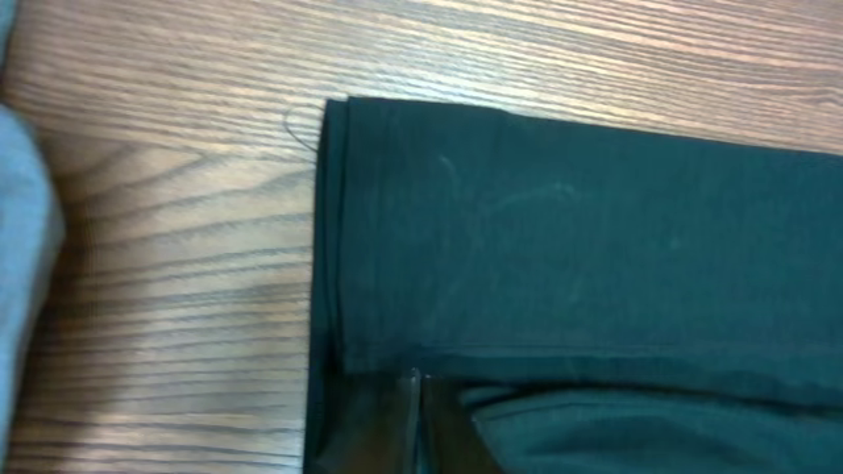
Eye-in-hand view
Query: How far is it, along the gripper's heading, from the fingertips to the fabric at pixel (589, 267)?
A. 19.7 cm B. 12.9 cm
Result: B
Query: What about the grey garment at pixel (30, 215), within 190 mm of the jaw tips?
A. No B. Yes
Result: B
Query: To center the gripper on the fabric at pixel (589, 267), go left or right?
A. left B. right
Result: B
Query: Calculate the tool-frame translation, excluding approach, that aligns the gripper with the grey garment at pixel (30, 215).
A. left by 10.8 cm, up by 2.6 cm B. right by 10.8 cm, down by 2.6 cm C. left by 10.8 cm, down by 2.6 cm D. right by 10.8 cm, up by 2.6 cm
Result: A
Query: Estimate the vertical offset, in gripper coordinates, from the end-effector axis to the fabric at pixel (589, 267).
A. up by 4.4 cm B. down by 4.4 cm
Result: B
